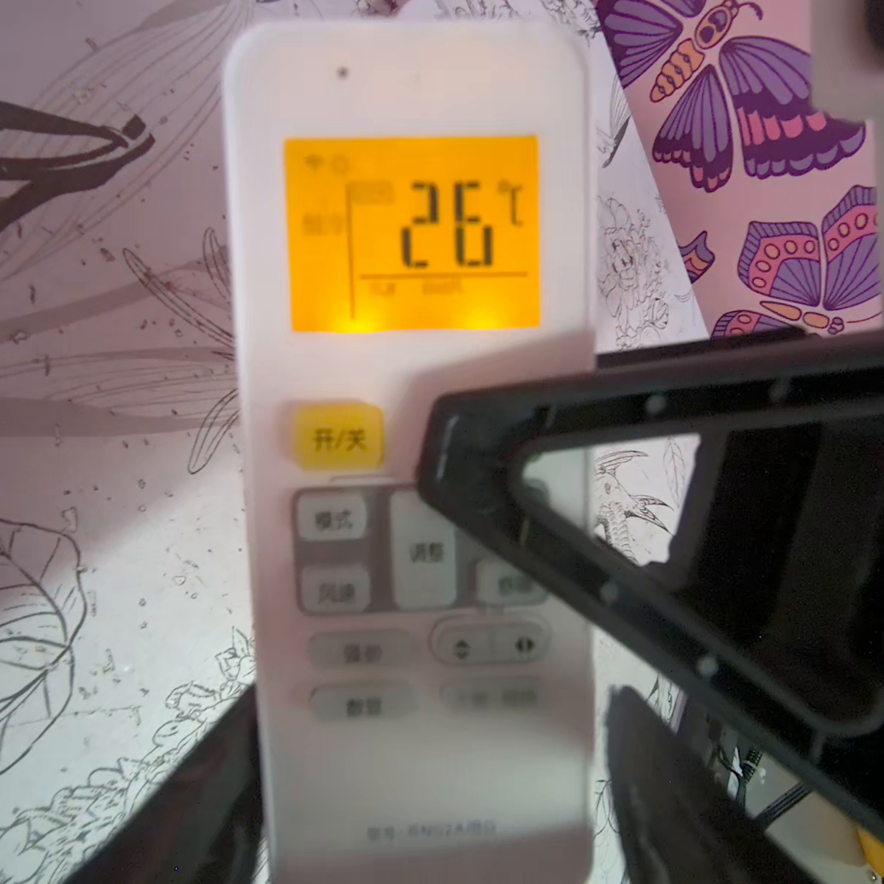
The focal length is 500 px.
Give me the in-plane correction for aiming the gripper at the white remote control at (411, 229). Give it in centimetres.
0.3 left; 8.0 up
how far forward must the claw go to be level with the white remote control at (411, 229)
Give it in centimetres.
1.1
